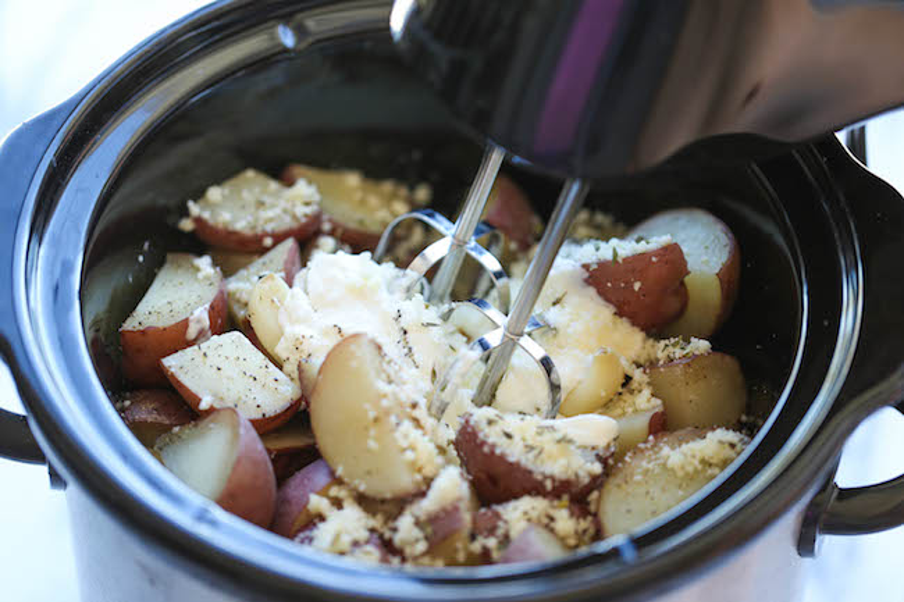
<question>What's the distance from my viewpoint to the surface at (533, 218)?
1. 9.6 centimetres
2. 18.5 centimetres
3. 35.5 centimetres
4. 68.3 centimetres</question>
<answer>4.</answer>
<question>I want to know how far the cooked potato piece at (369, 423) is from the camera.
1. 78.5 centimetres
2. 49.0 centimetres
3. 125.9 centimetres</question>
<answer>2.</answer>
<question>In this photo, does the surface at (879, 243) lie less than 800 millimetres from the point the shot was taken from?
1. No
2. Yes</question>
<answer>2.</answer>
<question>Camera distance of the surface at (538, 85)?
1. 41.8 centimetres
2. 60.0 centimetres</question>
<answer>1.</answer>
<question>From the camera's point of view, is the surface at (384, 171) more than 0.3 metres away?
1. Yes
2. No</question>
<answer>1.</answer>
